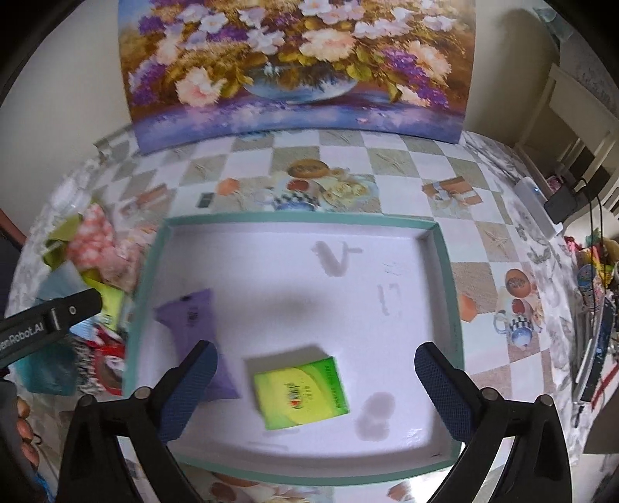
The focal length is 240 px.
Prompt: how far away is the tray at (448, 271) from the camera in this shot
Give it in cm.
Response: approximately 19.7 centimeters

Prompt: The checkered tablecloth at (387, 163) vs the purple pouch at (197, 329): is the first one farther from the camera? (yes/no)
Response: yes

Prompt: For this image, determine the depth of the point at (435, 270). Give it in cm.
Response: approximately 21.8 centimeters

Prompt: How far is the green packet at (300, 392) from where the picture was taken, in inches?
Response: approximately 6.2 inches

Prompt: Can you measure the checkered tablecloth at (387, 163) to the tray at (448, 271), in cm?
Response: approximately 17.9 centimeters

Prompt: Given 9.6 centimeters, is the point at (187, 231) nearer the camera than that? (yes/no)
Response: no

